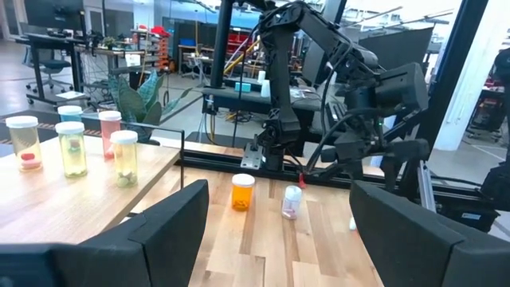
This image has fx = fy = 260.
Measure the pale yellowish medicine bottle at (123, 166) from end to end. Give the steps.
Real size: about 6.5 cm
Opposite edges: (123, 131), (123, 186)
Size in pixels = 186 - 131 = 55 px
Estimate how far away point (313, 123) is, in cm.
98.5
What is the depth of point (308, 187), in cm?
64.8
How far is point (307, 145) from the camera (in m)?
0.982
